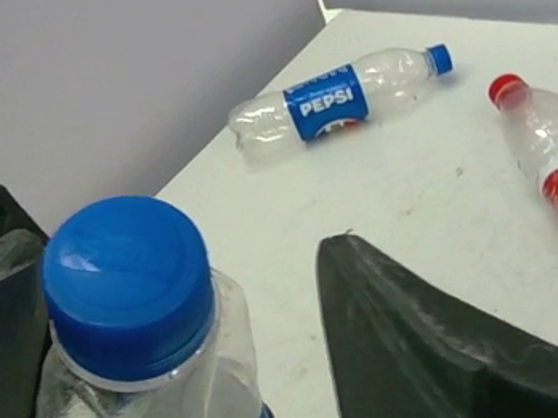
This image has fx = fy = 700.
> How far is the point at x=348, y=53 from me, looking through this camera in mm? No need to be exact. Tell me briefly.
The point at x=348, y=53 has a depth from the camera of 852 millimeters.
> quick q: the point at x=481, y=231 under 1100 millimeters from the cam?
Yes.
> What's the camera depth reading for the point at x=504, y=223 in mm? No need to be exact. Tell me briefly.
The distance from the camera to the point at x=504, y=223 is 585 millimeters.
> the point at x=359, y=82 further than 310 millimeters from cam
Yes.
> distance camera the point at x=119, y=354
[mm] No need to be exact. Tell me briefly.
From where the picture was taken, the point at x=119, y=354 is about 117 millimeters away.
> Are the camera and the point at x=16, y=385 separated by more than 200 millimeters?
No.
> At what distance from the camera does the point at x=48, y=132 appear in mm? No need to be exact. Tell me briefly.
The camera is separated from the point at x=48, y=132 by 719 millimeters.
